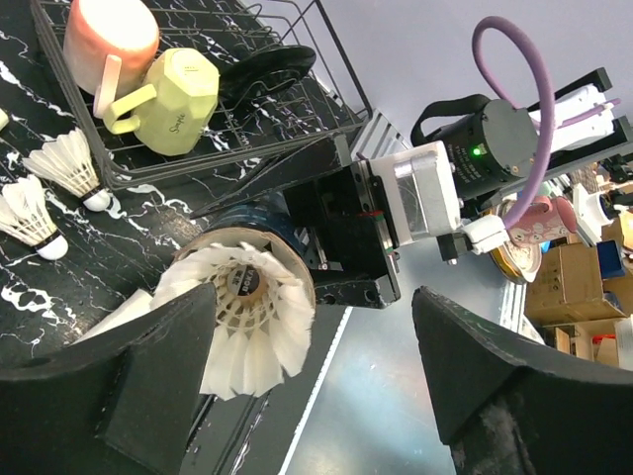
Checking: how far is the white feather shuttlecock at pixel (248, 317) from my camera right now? roughly 7 in
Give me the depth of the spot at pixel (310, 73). roughly 28 in
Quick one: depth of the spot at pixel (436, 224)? roughly 8 in
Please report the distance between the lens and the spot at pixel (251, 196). roughly 10 in
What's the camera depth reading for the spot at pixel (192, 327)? roughly 5 in
